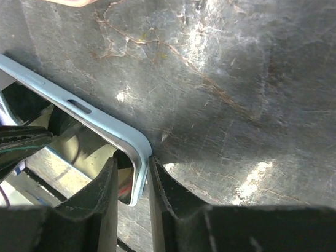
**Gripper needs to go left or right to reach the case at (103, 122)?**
Left.

